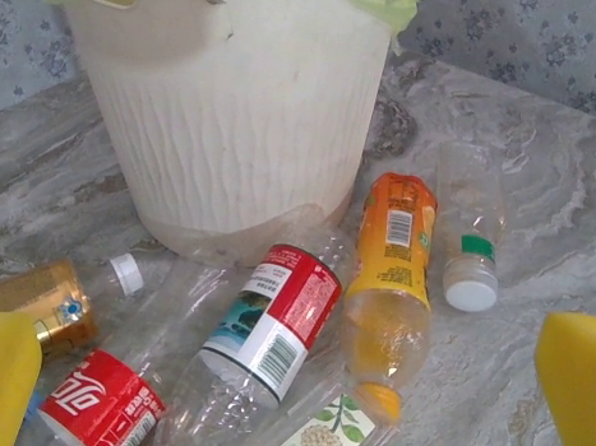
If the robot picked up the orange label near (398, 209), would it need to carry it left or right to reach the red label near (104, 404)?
left
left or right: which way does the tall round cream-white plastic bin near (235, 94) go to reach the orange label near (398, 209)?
right
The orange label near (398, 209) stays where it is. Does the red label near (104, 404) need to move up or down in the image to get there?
up
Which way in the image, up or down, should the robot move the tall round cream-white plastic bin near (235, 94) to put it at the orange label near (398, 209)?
down
